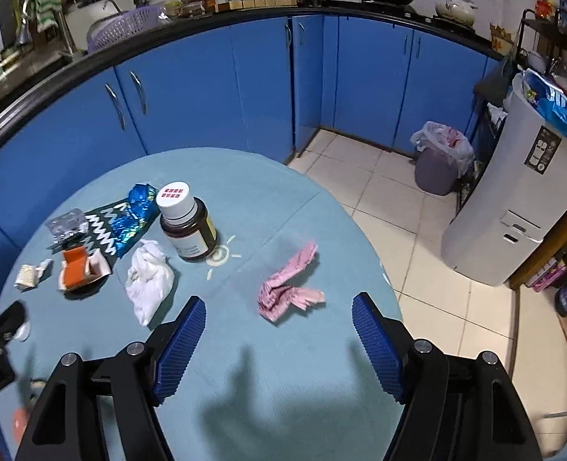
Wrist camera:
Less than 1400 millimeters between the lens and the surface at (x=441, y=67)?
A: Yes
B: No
A: Yes
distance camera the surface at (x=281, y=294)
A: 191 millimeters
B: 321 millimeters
A: 191 millimeters
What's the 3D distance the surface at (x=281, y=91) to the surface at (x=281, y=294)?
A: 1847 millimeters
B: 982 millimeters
B: 982 millimeters
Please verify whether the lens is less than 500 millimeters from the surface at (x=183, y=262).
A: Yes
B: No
A: Yes
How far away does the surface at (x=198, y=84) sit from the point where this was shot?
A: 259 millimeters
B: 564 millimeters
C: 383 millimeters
B: 564 millimeters
